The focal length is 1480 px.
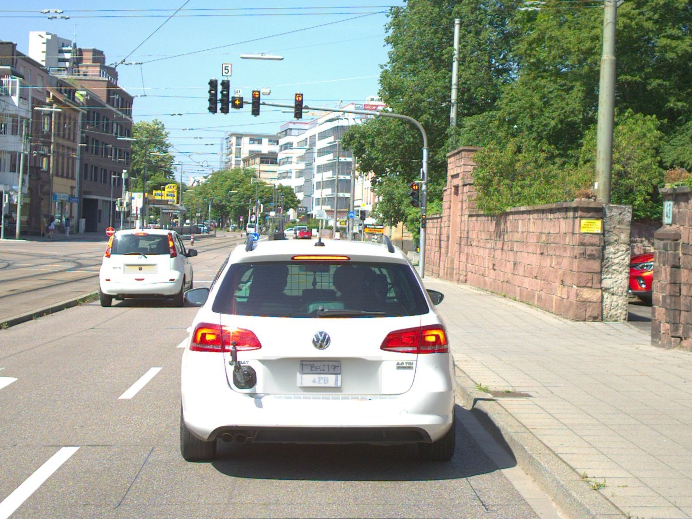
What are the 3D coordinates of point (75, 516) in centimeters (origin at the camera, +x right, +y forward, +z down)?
(-144, 788, 136)

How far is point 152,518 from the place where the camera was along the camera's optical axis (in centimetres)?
786

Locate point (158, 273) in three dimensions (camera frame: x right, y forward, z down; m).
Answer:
(-3.65, 28.86, 0.27)

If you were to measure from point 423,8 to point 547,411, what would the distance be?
2118 inches

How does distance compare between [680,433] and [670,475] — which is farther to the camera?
[680,433]

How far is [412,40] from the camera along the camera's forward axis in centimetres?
6172

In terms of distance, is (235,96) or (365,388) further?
(235,96)

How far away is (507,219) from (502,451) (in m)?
24.9

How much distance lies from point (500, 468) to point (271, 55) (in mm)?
50372

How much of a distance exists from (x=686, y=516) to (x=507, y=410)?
4.34 m

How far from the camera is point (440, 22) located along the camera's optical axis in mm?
60585

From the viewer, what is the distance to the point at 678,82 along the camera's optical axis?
44.7 meters

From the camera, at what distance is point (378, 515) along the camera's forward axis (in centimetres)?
799

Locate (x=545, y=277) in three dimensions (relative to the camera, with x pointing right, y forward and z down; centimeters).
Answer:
(388, 2890, 34)

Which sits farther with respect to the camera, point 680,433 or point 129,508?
point 680,433

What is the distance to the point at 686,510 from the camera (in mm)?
7606

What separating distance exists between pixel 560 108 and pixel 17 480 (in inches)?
1559

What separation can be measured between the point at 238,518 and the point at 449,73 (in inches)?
2087

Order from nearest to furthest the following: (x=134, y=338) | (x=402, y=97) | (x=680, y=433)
(x=680, y=433)
(x=134, y=338)
(x=402, y=97)

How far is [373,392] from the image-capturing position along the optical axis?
847 cm

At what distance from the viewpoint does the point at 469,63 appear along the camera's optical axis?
58.2 meters

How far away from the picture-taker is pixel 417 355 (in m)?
8.48

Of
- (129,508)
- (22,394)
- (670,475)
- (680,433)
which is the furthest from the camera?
(22,394)
